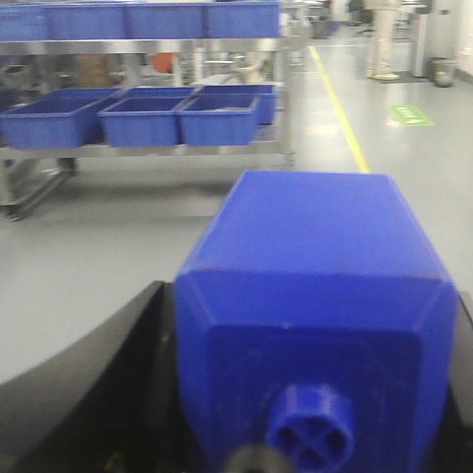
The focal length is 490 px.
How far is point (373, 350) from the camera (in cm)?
7.2
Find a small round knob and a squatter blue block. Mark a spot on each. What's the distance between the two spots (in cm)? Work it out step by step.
Small round knob: at (311, 434), depth ≈ 7.3 cm
Squatter blue block: at (316, 237), depth ≈ 9.1 cm
Gap in the image plane ≈ 2.8 cm
Depth gap = 9.1 − 7.3 = 1.8 cm
Straight-line distance = √(gap in the image plane² + depth gap²) = √(2.8² + 1.8²) = 3.3 cm
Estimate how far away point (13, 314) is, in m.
1.758
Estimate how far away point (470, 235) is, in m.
2.290
